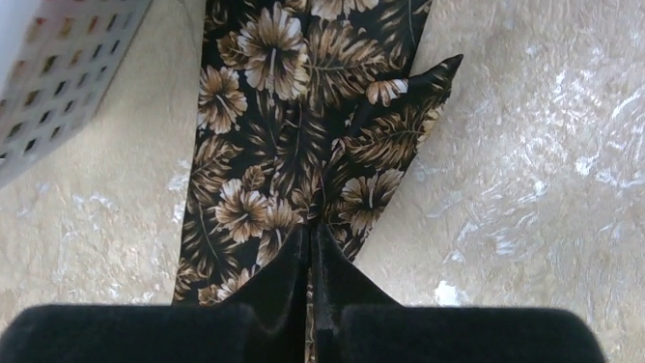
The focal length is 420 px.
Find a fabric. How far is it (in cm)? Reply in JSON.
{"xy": [317, 116], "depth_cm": 15.0}
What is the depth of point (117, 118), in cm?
16.9
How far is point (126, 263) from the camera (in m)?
0.186
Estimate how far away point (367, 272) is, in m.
0.167
